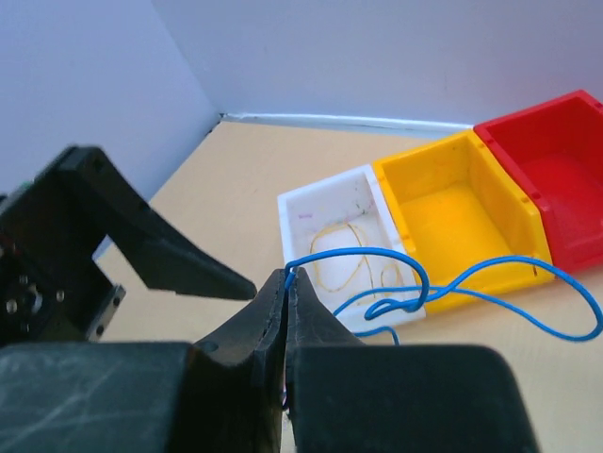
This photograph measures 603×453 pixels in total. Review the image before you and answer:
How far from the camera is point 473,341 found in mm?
355

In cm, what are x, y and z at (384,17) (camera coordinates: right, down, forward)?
(10.5, -27.3, 47.6)

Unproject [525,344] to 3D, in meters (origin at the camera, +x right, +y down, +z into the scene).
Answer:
(0.203, 0.106, 0.338)

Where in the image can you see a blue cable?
(425, 282)

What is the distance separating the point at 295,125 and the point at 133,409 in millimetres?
707

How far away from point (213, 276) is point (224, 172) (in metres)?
0.479

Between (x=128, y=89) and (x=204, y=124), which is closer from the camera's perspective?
(x=128, y=89)

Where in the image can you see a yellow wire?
(329, 247)

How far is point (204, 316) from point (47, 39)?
19.08 inches

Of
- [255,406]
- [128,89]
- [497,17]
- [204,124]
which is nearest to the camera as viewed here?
[255,406]

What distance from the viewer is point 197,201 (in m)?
0.645

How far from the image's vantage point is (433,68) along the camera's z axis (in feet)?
1.640

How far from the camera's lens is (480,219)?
428 mm

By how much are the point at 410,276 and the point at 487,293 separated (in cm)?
7.3

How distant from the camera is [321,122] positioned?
679mm

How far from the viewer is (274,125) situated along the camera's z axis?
714 mm

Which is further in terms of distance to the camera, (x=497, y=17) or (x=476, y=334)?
(x=497, y=17)

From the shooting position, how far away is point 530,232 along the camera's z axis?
0.335 m

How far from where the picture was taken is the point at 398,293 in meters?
0.383
